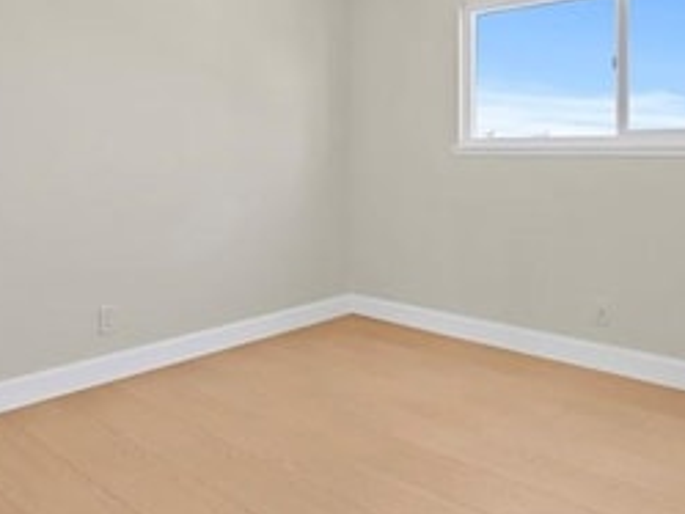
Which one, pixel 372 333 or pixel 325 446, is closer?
pixel 325 446

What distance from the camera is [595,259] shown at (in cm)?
331

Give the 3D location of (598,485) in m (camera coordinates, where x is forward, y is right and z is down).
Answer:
(2.22, 0.86, 0.74)

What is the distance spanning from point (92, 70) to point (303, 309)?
2.00 m

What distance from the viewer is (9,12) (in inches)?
99.8

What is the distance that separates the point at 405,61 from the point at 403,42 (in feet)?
0.43

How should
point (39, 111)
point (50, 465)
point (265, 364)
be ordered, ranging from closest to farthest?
point (50, 465)
point (39, 111)
point (265, 364)

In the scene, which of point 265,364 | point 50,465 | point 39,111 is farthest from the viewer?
point 265,364

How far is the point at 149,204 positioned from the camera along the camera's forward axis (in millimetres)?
3184

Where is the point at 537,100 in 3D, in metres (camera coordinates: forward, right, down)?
(3.53, 1.13, -0.93)

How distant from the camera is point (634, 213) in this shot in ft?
10.3

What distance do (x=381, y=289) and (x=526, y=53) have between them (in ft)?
5.86

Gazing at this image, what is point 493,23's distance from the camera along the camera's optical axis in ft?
12.1

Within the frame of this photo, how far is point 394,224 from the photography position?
4.17m

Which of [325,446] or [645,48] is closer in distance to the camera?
[325,446]

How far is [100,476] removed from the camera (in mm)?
2225

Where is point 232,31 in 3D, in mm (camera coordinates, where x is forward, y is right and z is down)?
(3457, -632, -1324)

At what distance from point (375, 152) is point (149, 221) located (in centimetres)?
168

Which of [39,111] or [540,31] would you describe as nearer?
[39,111]

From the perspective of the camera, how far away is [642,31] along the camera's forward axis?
3084 mm

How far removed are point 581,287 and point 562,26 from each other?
1.46 meters

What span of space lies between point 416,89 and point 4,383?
2.80 m

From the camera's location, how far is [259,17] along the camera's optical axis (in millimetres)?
3607
